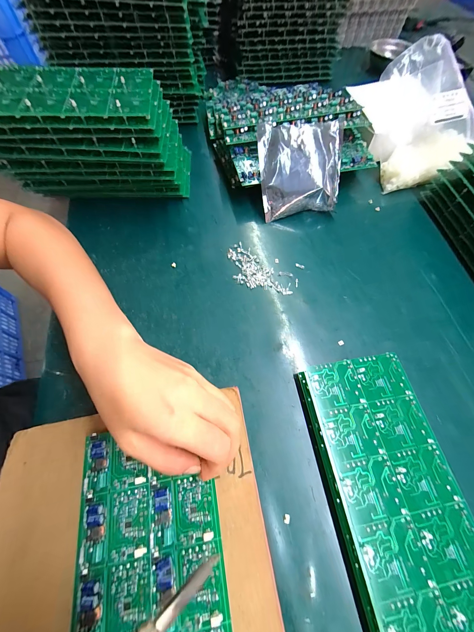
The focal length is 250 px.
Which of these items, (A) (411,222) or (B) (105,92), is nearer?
(B) (105,92)

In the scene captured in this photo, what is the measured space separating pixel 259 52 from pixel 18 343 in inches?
50.84

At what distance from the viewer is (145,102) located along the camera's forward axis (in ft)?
0.94

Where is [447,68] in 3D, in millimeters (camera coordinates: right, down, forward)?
(326, -385, 386)

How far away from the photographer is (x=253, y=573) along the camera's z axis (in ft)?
0.62

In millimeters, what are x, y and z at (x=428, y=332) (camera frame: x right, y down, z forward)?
(242, 21, 315)

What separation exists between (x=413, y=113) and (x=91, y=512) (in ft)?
2.23

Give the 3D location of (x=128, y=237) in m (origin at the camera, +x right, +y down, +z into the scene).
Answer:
(-0.158, -0.115, 0.364)

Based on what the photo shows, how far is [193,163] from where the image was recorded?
444 mm

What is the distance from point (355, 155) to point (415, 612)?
1.757 ft

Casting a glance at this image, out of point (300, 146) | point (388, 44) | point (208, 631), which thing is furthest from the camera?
point (388, 44)

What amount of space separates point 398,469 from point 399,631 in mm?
103

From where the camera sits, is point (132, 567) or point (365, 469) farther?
point (365, 469)

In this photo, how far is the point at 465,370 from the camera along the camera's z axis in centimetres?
29.2

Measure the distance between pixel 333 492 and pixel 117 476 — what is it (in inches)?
7.57

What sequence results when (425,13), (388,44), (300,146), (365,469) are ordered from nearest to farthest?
(365,469), (300,146), (388,44), (425,13)

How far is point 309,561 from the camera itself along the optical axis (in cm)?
20.6

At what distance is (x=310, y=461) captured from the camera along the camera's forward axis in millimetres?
240

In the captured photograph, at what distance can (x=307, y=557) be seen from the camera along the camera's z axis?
0.680 feet

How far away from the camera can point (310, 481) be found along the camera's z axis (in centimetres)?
23.0

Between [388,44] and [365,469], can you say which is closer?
[365,469]

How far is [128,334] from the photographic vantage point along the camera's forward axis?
0.20m

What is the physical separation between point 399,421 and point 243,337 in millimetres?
178
